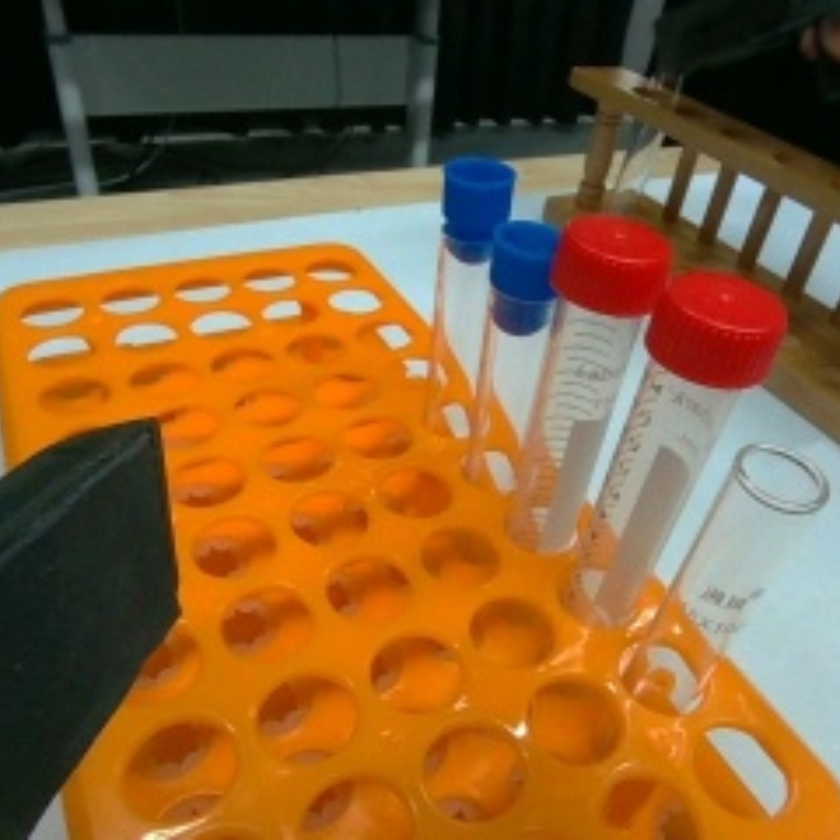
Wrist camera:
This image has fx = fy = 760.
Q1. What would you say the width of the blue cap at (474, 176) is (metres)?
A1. 0.015 metres

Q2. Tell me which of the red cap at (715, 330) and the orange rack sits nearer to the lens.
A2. the red cap

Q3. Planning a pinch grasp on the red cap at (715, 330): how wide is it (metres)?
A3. 0.020 metres

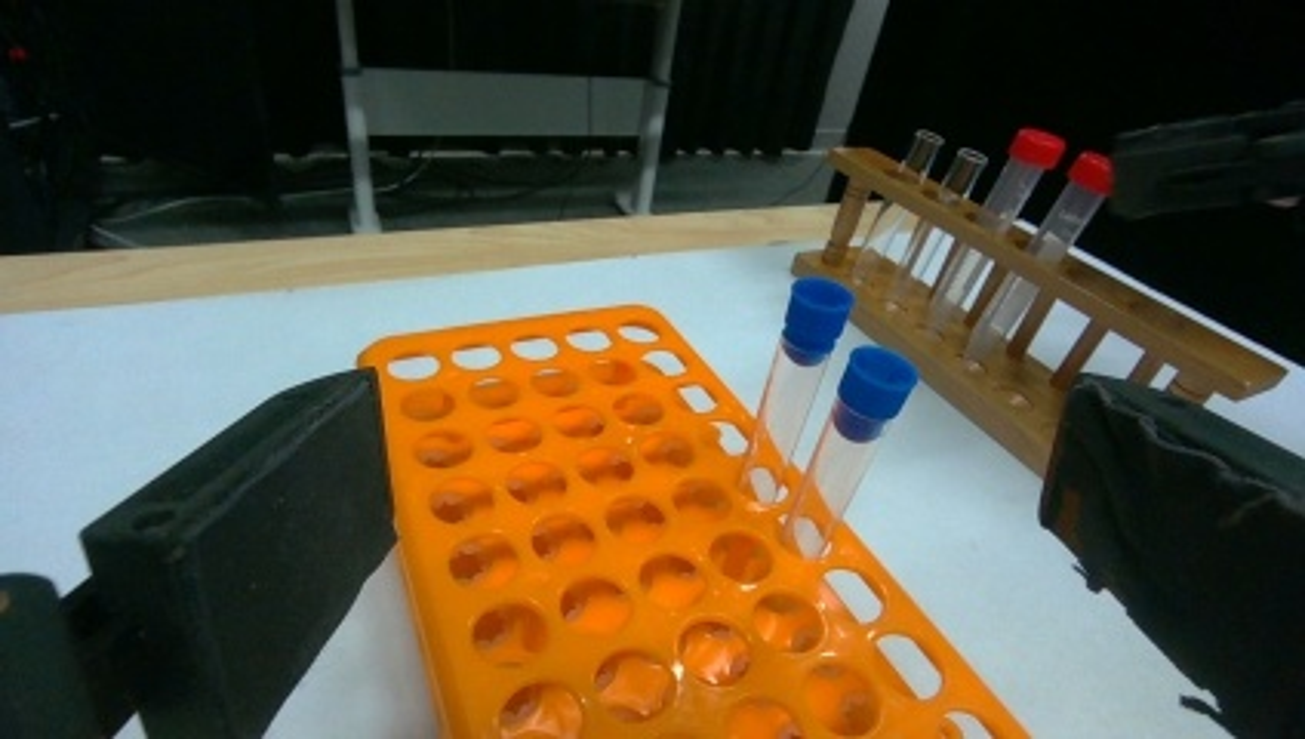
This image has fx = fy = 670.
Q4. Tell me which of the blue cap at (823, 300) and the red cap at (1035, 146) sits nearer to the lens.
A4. the blue cap

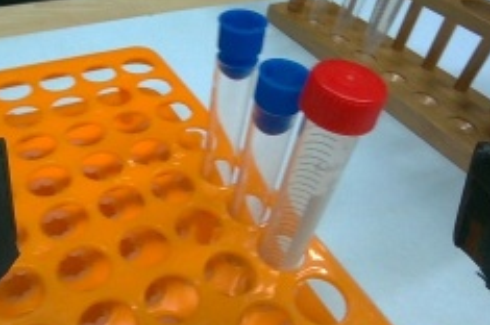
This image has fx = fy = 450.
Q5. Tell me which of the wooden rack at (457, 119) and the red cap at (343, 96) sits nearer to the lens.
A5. the red cap

